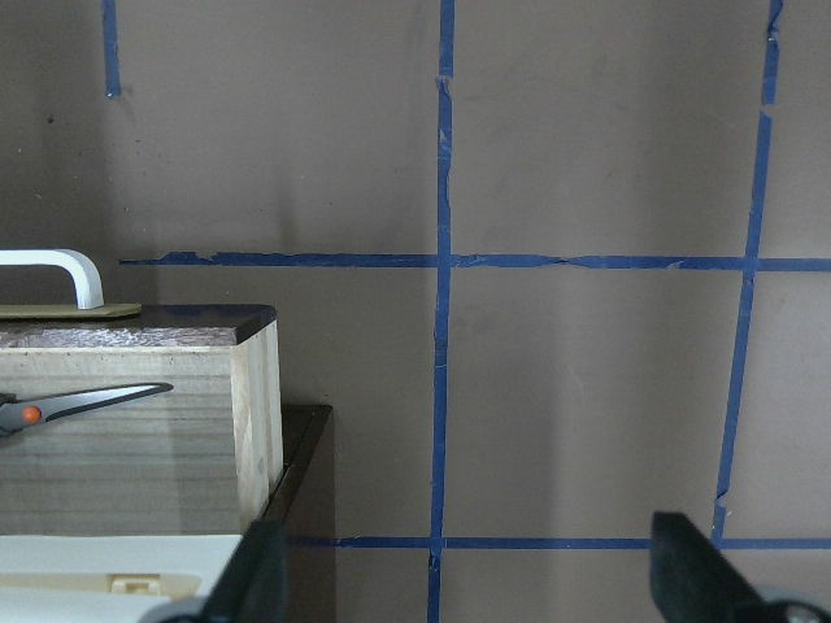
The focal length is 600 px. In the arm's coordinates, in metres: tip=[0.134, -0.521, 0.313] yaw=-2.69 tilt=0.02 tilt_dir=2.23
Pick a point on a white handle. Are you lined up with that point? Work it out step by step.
White handle: pixel (75, 262)
Spot straight below the gripper: (433, 333)
Gap right in the picture ≈ -0.209 m
Gap up in the picture ≈ 0.067 m
Picture right, in the arm's axes = (cos(yaw), sin(yaw)) = (cos(-2.69), sin(-2.69)) = (-0.900, -0.436)
Picture up, in the arm's axes = (-sin(yaw), cos(yaw)) = (0.436, -0.900)
Move = gap right · picture right + gap up · picture up = -0.209 · (-0.900, -0.436) + 0.067 · (0.436, -0.900) = (0.217, 0.031) m
Target = tip + move = (0.134, -0.521) + (0.217, 0.031) = (0.351, -0.490) m
Distance to move = √(0.217² + 0.031²) = 0.219 m
Lined up (within 0.02 m)? 0.219 ≥ 0.02, so no
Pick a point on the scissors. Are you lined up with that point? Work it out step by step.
Scissors: pixel (18, 414)
Spot straight below the gripper: (433, 333)
Gap right in the picture ≈ -0.240 m
Gap up in the picture ≈ -0.018 m
Picture right, in the arm's axes = (cos(yaw), sin(yaw)) = (cos(-2.69), sin(-2.69)) = (-0.900, -0.436)
Picture up, in the arm's axes = (-sin(yaw), cos(yaw)) = (0.436, -0.900)
Move = gap right · picture right + gap up · picture up = -0.240 · (-0.900, -0.436) + (-0.018) · (0.436, -0.900) = (0.208, 0.121) m
Target = tip + move = (0.134, -0.521) + (0.208, 0.121) = (0.342, -0.400) m
Distance to move = √(0.208² + 0.121²) = 0.241 m
Lined up (within 0.02 m)? 0.241 ≥ 0.02, so no
